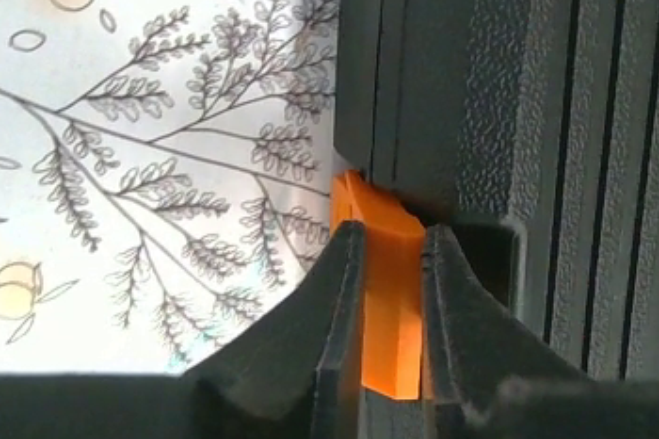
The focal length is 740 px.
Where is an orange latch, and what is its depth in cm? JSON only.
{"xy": [394, 232], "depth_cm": 13.6}
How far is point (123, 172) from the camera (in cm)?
16.6
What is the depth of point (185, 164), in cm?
17.3
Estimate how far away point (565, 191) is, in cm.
14.2
